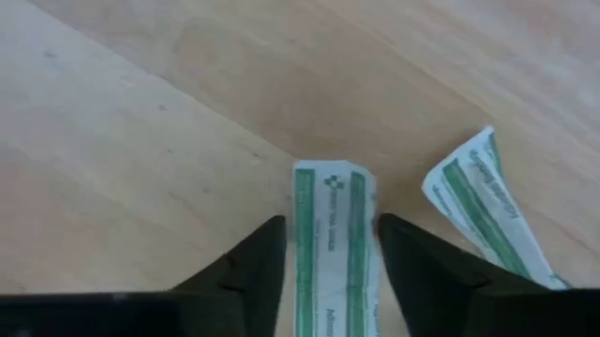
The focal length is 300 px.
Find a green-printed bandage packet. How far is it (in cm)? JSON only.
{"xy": [336, 252], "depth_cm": 10.6}
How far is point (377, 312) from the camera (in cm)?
10.9
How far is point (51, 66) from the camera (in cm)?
9.0
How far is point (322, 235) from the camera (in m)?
0.104
